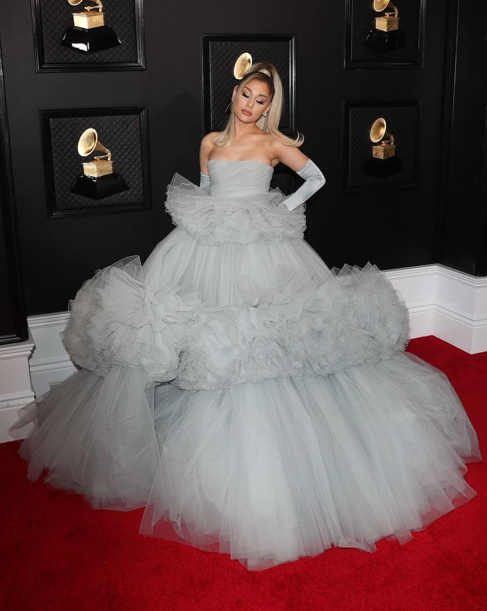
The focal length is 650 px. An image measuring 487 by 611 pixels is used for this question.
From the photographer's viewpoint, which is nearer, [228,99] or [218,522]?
[218,522]

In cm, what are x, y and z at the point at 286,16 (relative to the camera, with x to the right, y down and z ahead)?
(24, -164, 369)

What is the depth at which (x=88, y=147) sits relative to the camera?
346cm

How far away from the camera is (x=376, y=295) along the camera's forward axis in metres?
2.91

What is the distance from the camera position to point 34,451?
121 inches

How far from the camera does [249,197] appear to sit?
3.09 m

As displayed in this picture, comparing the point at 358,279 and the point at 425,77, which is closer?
the point at 358,279

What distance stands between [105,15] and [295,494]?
99.6 inches

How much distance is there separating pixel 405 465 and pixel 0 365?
2.01 m

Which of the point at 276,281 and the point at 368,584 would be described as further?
the point at 276,281

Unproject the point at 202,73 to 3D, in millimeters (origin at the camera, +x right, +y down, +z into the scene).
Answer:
(-223, -1268, 3562)

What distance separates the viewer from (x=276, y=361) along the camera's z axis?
272cm

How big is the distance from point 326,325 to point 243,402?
1.55 ft

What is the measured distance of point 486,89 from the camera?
3.98 meters

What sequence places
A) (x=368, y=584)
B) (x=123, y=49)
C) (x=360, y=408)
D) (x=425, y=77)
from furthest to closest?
1. (x=425, y=77)
2. (x=123, y=49)
3. (x=360, y=408)
4. (x=368, y=584)

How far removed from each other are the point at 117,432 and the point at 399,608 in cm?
129

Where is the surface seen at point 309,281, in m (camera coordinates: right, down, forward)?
(0.29, -0.10, 2.85)

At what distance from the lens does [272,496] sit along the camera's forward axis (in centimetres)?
247

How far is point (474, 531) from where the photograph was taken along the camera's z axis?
261 centimetres

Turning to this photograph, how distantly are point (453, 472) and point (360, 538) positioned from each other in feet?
1.92

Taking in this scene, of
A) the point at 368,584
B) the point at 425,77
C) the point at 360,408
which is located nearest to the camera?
the point at 368,584

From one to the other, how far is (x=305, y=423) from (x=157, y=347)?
68 centimetres

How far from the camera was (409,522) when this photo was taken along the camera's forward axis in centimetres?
257
